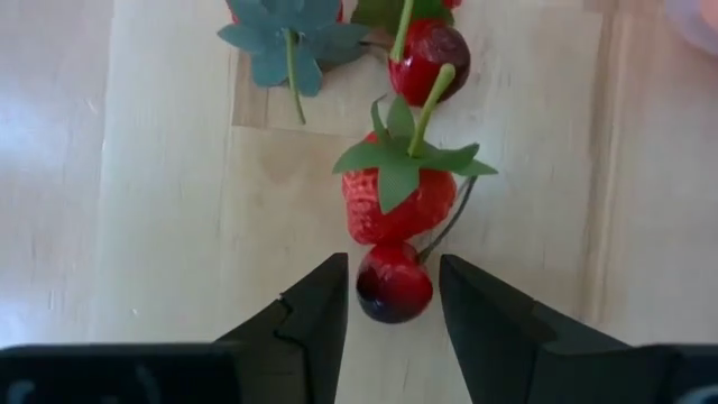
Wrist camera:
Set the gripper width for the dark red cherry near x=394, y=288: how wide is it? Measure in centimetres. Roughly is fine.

2 cm or so.

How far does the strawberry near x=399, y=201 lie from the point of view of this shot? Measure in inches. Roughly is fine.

The strawberry near x=399, y=201 sits about 4 in away.

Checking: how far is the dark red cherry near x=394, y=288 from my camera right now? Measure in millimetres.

Its depth is about 98 mm.

